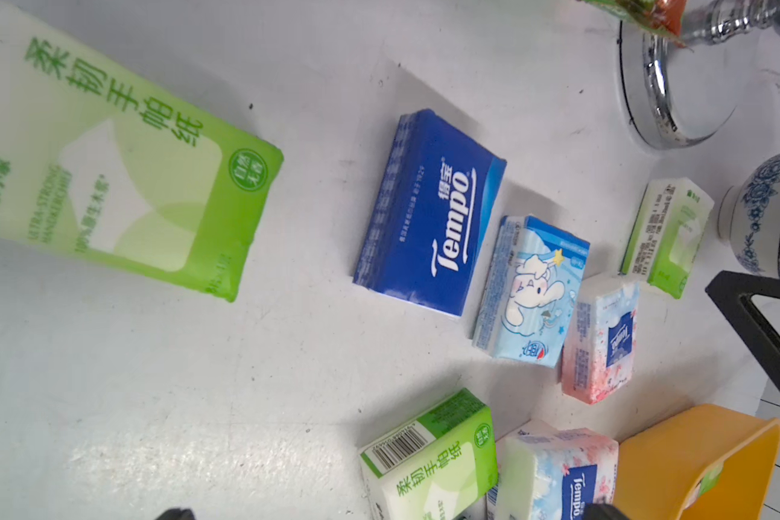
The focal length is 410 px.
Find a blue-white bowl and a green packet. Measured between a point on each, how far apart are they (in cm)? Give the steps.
Blue-white bowl: pixel (773, 211), depth ~ 32.5 cm
Green packet: pixel (93, 168), depth ~ 10.9 cm
Difference across the image ~ 39.5 cm
Depth difference = 32.5 - 10.9 = 21.6 cm
Straight-line distance = sqrt(difference across the image**2 + depth difference**2) = sqrt(39.5**2 + 21.6**2) = 45.0 cm
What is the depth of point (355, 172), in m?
0.180
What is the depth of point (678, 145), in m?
0.292
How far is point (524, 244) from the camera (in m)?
0.215
